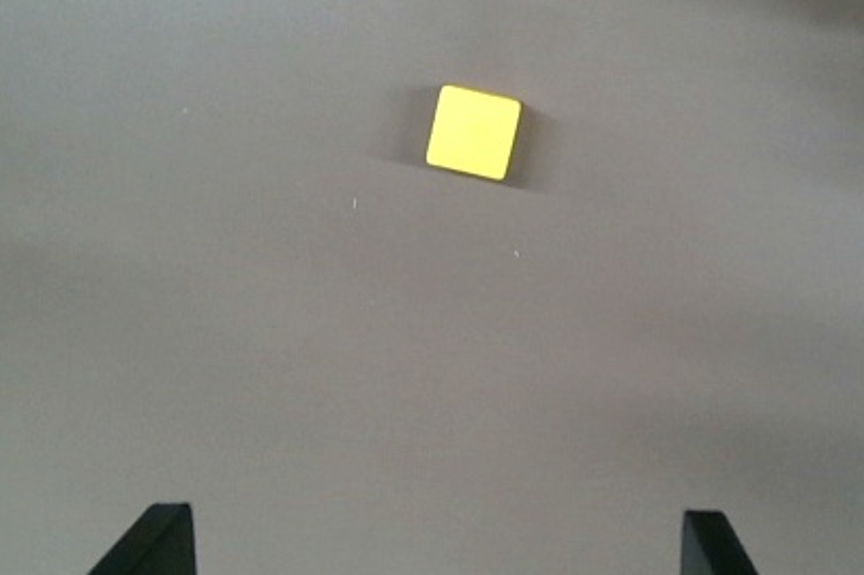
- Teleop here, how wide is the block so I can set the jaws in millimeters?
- 50 millimetres
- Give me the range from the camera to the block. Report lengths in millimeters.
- 509 millimetres
